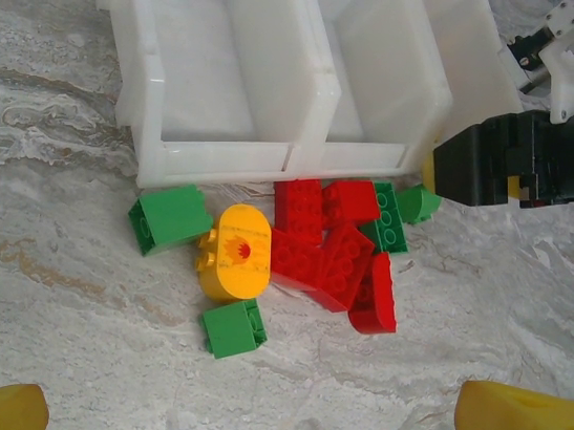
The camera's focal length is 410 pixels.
Query: What is the distance between the camera and the larger green brick seen at (386, 231), in cm? Answer in JSON.
Result: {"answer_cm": 33.7}
Query: Do you need to move left to be aligned with the larger green brick seen at (386, 231)? Answer in JSON.
Result: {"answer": false}
